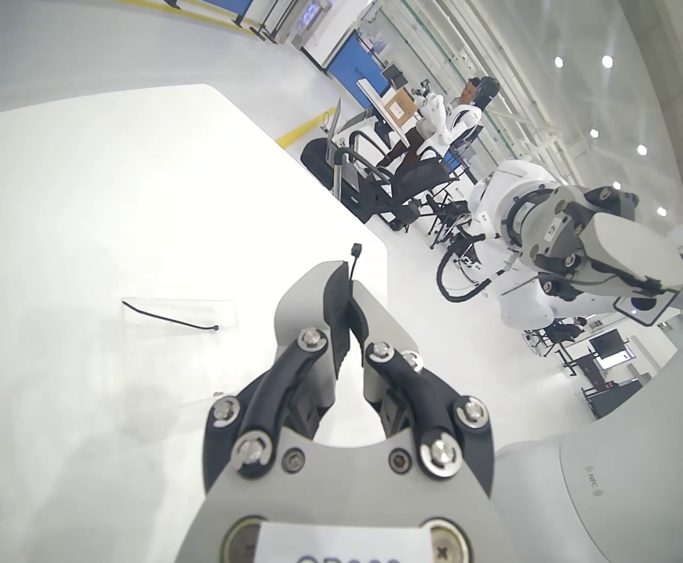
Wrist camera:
Based on this photo, what's the distance between the point at (343, 58) and the point at (125, 496)? (in cm) Number only. Answer: 605
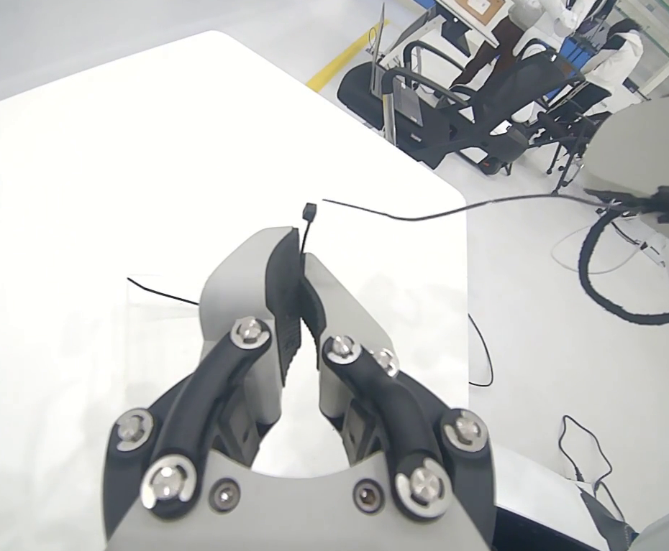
Based on this photo, what's the distance between the white table at (9, 199) and the point at (30, 184)? (in cm) Number only. Answer: 2
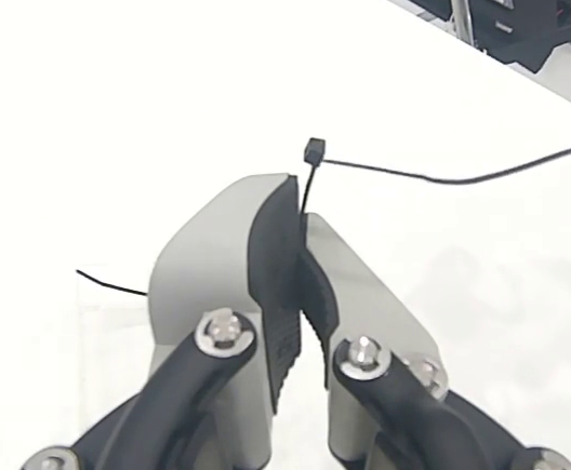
Based on this photo, what's the distance between the point at (559, 35) and the point at (273, 18)? (in cm) Number only. Answer: 94
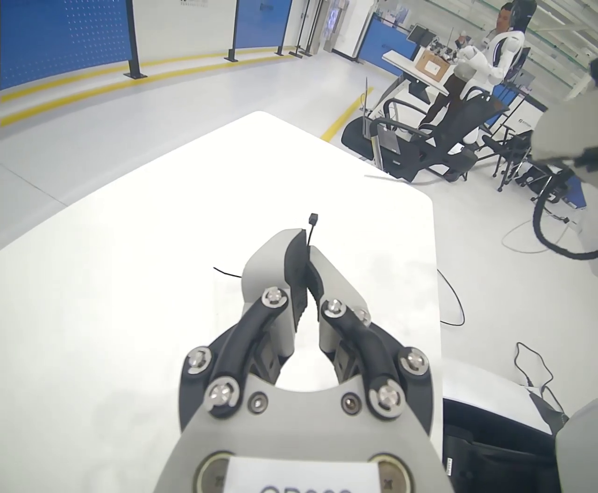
Based on this photo, what's the distance between the point at (536, 297) and the white table at (139, 232)? (in cm) Number only. Answer: 263
